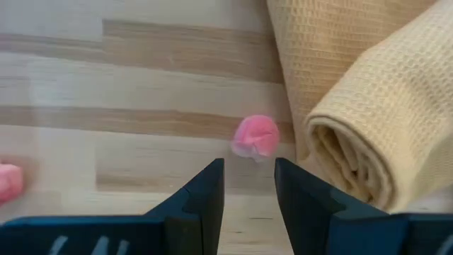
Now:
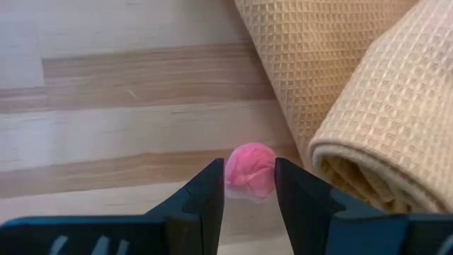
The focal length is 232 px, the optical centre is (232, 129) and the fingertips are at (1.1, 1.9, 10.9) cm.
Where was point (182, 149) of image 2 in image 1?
[203, 112]
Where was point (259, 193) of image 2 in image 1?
[262, 152]
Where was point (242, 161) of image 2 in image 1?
[250, 127]
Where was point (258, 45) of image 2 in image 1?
[279, 39]
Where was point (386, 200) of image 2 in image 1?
[353, 169]
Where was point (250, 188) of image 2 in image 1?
[255, 148]
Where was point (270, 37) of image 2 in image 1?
[289, 34]
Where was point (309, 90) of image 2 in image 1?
[311, 80]
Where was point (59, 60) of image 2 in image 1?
[115, 22]
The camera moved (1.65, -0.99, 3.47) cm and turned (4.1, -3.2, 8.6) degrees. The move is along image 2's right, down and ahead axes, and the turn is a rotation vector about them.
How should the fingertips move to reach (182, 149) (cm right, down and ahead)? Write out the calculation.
In image 1: (203, 112)
Lens distortion: small
Corrected for the turn = (203, 112) rotated by (-4.1, 3.2, -8.6) degrees = (215, 132)
Parallax in x = 215 - 182 = 33 px
Pixels from centre = 215 - 232 = -17 px
Depth = (focal length * move right - pixels from centre * move ahead) / parallax = (232 * 1.65 - (-17) * 3.47) / 33 = (382.8 - (-58.99)) / 33 = 441.79 / 33 = 13.4 cm
Right of the camera = (x - centre x) * depth / focal length = (182 - 232) * 13.4 / 232 = -2.9 cm
Down from the camera = (y - centre y) * depth / focal length = (149 - 129) * 13.4 / 232 = 1.2 cm
Offset = (right, down, depth) - fingertips = (-2.9, 1.2, 13.4) - (1.1, 1.9, 10.9) = (-4.0, -0.7, 2.5) cm
Would closing now pinch that exact spot? no
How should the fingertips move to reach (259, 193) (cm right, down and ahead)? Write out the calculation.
In image 1: (262, 152)
Lens distortion: small
Corrected for the turn = (262, 152) rotated by (-4.1, 3.2, -8.6) degrees = (280, 163)
Parallax in y = 163 - 193 = -30 px
Pixels from centre = 163 - 129 = 34 px
Depth = (focal length * move down - pixels from centre * move ahead) / parallax = (232 * (-0.99) - 34 * 3.47) / (-30) = (-229.68 - 117.98) / (-30) = -347.66 / (-30) = 11.6 cm
Right of the camera = (x - centre x) * depth / focal length = (259 - 232) * 11.6 / 232 = 1.3 cm
Down from the camera = (y - centre y) * depth / focal length = (193 - 129) * 11.6 / 232 = 3.2 cm
Offset = (right, down, depth) - fingertips = (1.3, 3.2, 11.6) - (1.1, 1.9, 10.9) = (0.2, 1.3, 0.7) cm
Would closing now pinch that exact spot? maybe
